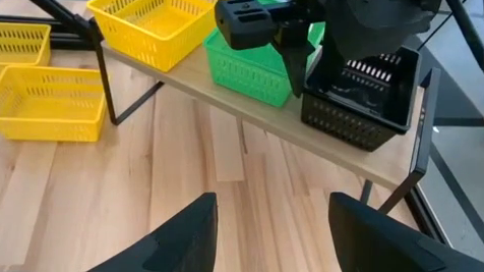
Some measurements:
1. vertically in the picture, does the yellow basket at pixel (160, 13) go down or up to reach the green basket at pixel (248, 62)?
Down
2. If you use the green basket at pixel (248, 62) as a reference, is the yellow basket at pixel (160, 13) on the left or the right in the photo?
Left
